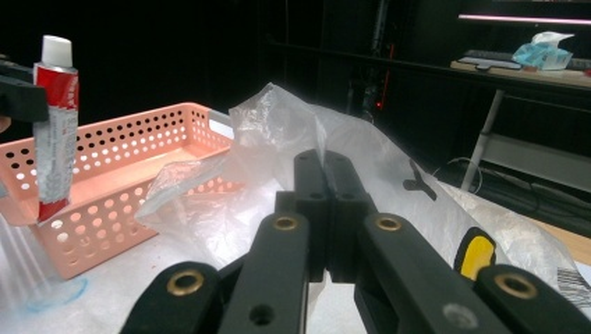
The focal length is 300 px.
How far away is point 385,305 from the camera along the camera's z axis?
69mm

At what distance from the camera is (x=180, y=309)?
0.049 meters

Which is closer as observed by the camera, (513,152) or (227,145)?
(227,145)

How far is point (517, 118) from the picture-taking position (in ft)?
4.647

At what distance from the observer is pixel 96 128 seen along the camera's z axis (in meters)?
0.446

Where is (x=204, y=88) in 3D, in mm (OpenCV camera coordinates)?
(-418, -362, 1395)

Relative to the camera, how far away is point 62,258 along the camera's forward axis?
0.285 m

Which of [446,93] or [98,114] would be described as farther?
[446,93]

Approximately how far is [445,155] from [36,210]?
1.842 metres

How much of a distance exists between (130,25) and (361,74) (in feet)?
4.625

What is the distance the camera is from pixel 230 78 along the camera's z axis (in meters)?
1.479

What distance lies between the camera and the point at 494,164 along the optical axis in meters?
1.617

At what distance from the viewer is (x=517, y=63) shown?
1.056 m

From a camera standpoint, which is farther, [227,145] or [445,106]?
[445,106]

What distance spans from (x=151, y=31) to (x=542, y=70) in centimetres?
136.6

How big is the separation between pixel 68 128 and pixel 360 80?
1950mm

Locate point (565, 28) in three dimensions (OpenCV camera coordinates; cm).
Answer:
(100.2, -51.4, 111.9)

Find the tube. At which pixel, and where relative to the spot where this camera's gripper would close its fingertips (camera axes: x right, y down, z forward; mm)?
[56,118], offset (-166, -38, 85)
